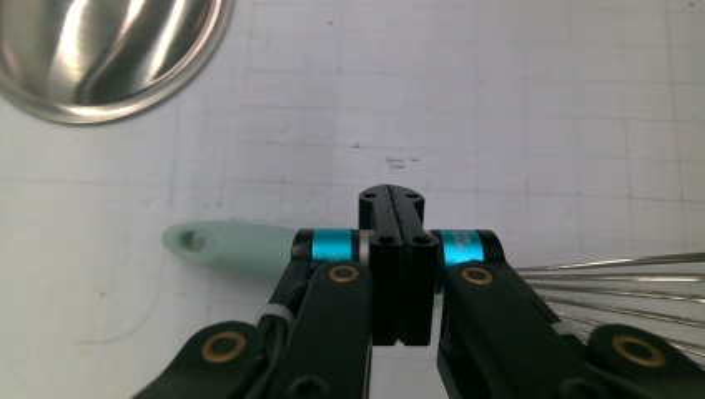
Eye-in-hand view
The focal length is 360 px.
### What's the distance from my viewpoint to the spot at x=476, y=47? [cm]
~18.5 cm.

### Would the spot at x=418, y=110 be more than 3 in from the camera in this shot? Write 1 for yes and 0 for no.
1

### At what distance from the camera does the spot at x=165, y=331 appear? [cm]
~17.1 cm.

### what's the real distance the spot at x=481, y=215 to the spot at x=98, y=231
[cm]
~19.0 cm.

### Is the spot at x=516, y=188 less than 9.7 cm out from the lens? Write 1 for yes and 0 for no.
0

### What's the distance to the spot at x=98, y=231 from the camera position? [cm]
~18.0 cm.

